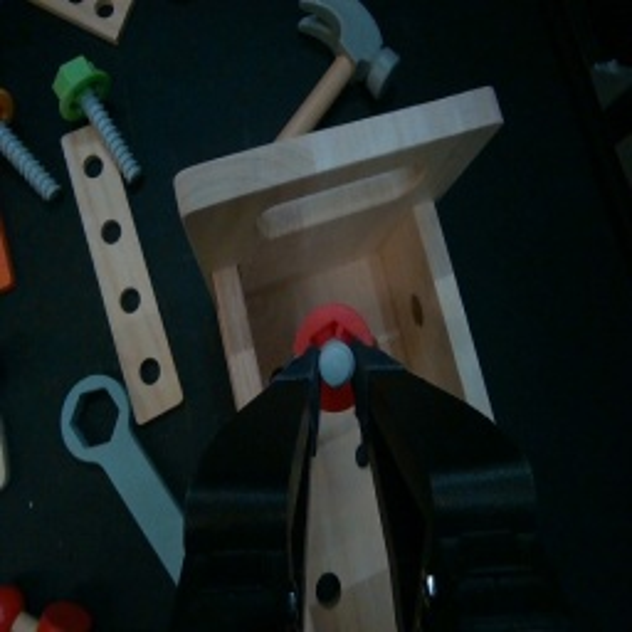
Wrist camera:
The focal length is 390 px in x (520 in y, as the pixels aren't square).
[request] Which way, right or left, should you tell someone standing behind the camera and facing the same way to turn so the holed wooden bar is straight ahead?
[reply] left
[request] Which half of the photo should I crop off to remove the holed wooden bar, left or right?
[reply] left
